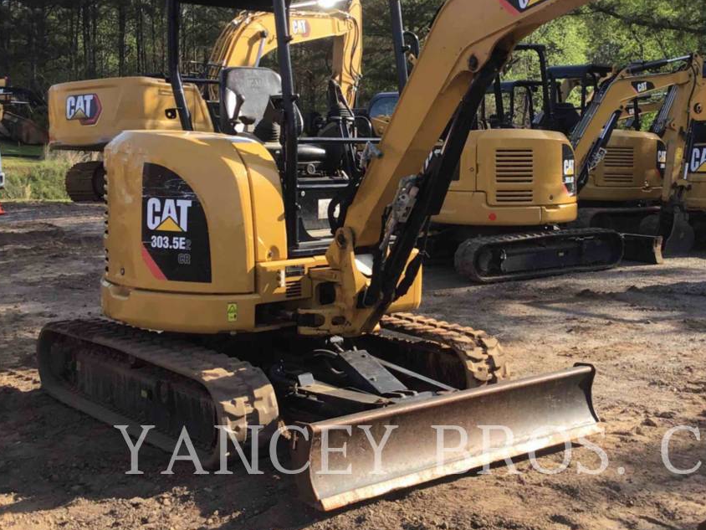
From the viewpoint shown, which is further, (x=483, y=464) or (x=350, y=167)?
(x=350, y=167)

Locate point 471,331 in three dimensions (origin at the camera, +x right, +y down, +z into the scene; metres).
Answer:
(0.71, 0.39, 5.46)

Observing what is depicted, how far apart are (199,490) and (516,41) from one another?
2569mm

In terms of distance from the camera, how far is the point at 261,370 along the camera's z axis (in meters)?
4.90

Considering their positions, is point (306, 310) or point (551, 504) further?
point (306, 310)

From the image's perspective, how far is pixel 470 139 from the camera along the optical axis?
32.8 ft

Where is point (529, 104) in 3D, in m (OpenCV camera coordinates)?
(2.41, -2.20, 12.35)

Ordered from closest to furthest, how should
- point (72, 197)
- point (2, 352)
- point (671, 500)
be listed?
1. point (671, 500)
2. point (2, 352)
3. point (72, 197)

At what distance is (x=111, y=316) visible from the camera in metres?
5.32

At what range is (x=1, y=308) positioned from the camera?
8943 mm

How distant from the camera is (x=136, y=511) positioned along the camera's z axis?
427 centimetres

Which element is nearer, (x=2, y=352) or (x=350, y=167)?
(x=350, y=167)

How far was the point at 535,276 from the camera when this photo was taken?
10274mm

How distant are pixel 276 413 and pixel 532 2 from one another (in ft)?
7.38

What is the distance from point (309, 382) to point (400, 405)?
2.72ft

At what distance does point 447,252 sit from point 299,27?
3657mm

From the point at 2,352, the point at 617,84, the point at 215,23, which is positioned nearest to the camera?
the point at 2,352

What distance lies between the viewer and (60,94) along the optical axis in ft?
46.6

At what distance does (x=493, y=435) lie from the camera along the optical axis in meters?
4.58

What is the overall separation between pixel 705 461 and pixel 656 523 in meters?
0.82

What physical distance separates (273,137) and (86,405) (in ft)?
6.35

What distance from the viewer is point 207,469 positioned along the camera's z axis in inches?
181

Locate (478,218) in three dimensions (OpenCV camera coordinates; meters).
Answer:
(1.39, -0.52, 10.11)
